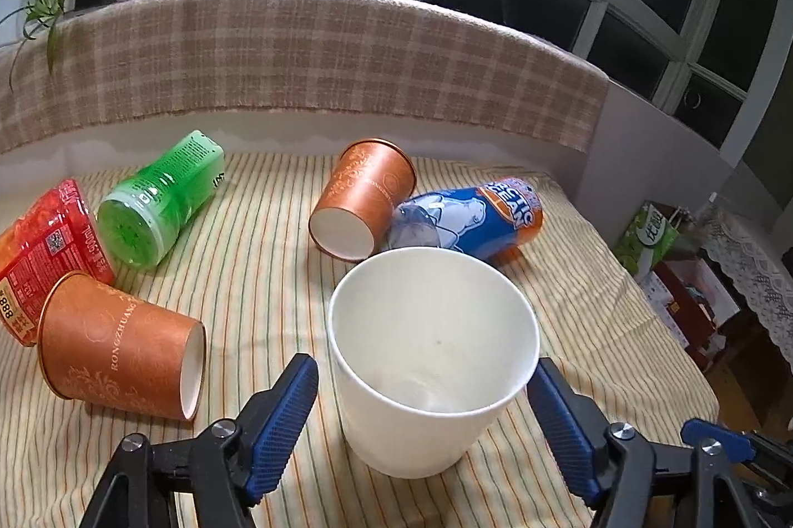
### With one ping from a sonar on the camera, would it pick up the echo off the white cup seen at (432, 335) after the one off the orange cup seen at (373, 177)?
No.

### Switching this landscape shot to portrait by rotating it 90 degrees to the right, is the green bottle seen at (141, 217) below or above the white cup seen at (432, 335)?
Above.

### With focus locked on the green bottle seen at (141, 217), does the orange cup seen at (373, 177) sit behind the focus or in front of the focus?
Behind the focus.

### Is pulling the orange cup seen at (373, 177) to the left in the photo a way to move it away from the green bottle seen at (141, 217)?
No.

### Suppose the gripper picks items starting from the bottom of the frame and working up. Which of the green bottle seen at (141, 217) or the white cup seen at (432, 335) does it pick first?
The white cup.

